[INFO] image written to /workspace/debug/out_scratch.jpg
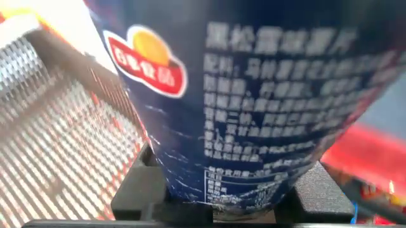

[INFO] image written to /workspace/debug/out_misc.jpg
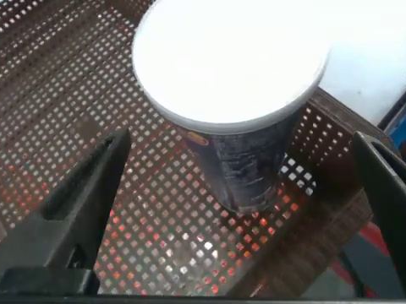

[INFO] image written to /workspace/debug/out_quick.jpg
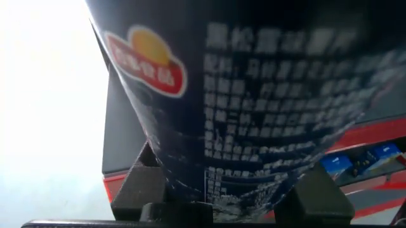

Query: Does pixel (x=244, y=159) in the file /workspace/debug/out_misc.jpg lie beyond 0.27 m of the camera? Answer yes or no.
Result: No.
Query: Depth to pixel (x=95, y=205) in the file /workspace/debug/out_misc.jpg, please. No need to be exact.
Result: The camera is separated from pixel (x=95, y=205) in the file /workspace/debug/out_misc.jpg by 0.09 m.
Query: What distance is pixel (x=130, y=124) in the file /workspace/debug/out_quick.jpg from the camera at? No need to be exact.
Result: Along the camera's viewing axis, pixel (x=130, y=124) in the file /workspace/debug/out_quick.jpg is 0.36 m out.
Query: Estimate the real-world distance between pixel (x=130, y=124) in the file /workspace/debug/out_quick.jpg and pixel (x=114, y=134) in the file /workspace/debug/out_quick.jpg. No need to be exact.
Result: Pixel (x=130, y=124) in the file /workspace/debug/out_quick.jpg and pixel (x=114, y=134) in the file /workspace/debug/out_quick.jpg are 0.03 m apart.
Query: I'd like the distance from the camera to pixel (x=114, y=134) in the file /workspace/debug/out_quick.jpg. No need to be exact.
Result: The distance from the camera to pixel (x=114, y=134) in the file /workspace/debug/out_quick.jpg comes out to 0.34 m.
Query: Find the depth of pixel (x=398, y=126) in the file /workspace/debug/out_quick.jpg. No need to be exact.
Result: From the look of it, pixel (x=398, y=126) in the file /workspace/debug/out_quick.jpg is 0.40 m from the camera.
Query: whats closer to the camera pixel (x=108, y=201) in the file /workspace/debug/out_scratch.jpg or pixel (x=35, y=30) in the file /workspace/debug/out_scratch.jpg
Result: In the comparison between pixel (x=108, y=201) in the file /workspace/debug/out_scratch.jpg and pixel (x=35, y=30) in the file /workspace/debug/out_scratch.jpg, the closer to the camera is pixel (x=108, y=201) in the file /workspace/debug/out_scratch.jpg.
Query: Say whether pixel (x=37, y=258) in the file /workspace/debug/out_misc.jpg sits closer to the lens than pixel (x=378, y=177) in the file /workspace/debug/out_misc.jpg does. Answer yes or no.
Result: Yes.
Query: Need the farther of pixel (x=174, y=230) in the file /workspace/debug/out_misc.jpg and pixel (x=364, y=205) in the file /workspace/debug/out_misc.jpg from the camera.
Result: Looking at pixel (x=174, y=230) in the file /workspace/debug/out_misc.jpg and pixel (x=364, y=205) in the file /workspace/debug/out_misc.jpg, the one further back is pixel (x=174, y=230) in the file /workspace/debug/out_misc.jpg.
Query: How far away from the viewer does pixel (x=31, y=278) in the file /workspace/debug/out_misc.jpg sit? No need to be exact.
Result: The z-distance from the camera to pixel (x=31, y=278) in the file /workspace/debug/out_misc.jpg is 0.06 m.
